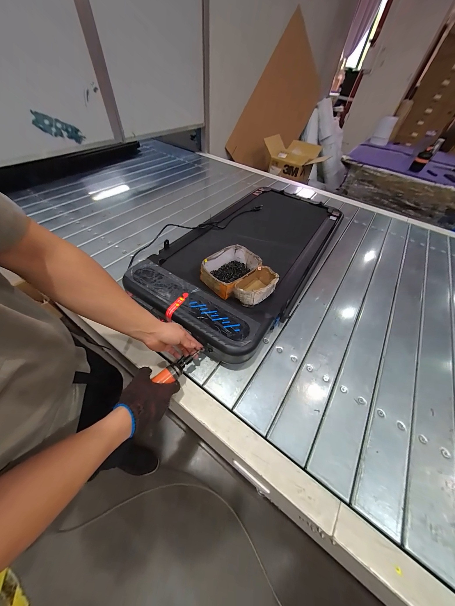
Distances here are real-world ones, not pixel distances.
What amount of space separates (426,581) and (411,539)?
0.051 meters

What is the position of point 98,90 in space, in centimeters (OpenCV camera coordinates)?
(-72.3, -119.6, 112.0)

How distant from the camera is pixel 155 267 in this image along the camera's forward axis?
2.196 feet

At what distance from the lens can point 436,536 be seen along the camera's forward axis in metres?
0.408

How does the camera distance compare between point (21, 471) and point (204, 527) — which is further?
point (204, 527)

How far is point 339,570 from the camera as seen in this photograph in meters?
0.884

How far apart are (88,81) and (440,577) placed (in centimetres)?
219.0

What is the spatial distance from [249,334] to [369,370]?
1.320 ft

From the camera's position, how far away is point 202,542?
889 mm

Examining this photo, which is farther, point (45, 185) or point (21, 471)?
point (45, 185)

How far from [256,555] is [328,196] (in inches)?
82.79

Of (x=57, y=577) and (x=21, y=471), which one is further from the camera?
(x=57, y=577)

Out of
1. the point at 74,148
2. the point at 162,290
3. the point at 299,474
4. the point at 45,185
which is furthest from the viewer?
the point at 45,185

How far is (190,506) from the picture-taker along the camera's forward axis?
2.988ft

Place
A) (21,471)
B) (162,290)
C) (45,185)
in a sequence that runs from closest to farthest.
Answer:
1. (21,471)
2. (162,290)
3. (45,185)

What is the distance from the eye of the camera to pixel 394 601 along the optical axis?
646mm

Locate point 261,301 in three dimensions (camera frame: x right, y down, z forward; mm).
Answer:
(109, -5, 630)

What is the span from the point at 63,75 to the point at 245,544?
2.472 m

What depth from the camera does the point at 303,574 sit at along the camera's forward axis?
2.861 feet

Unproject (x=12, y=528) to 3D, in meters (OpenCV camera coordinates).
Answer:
(-0.256, 0.269, 0.237)

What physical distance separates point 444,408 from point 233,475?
943 millimetres

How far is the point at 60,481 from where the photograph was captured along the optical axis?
0.281m

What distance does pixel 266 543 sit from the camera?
901 millimetres
